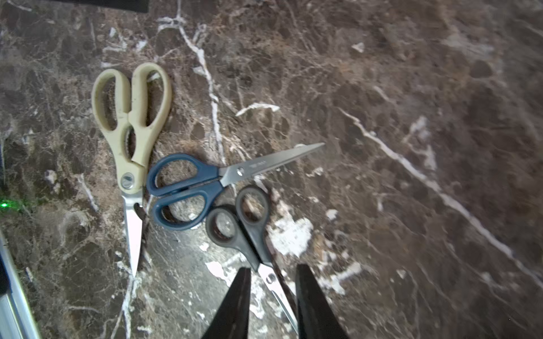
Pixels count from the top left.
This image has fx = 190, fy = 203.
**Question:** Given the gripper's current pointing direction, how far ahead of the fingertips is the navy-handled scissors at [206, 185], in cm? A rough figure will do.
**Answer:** ~9 cm

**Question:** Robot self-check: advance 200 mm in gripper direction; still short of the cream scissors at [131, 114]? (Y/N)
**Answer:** N

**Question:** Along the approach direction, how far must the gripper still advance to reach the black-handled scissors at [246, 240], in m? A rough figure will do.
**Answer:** ~0.06 m

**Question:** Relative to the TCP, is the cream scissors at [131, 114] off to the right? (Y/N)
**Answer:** N

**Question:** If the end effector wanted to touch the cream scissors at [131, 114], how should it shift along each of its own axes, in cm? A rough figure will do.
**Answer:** Left by 14 cm / up by 5 cm / forward by 13 cm

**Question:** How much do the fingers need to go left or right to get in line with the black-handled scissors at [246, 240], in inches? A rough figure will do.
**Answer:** Left by 1 in

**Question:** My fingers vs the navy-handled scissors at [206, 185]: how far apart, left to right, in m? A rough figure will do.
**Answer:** Left by 0.06 m

